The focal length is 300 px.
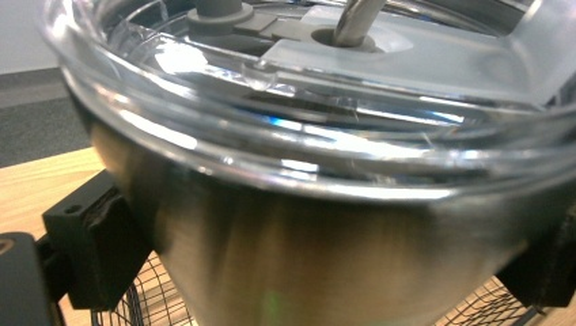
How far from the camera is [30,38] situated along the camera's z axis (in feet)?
4.160

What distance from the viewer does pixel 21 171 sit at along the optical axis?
294mm

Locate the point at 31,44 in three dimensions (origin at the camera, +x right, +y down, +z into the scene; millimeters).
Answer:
(-1121, -522, 1282)

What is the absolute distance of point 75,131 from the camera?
118.8 centimetres

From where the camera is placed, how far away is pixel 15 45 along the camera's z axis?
126.3 centimetres

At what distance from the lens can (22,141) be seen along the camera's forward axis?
3.675 ft

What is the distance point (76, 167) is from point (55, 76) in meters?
1.482

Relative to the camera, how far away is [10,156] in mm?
1070

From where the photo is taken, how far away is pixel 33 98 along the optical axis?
1.299 metres

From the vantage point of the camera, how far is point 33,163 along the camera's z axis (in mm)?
303

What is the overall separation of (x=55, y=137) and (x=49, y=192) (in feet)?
3.661

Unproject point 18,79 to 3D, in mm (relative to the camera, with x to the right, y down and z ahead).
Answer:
(-1239, -385, 1345)

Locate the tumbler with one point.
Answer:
(306, 250)
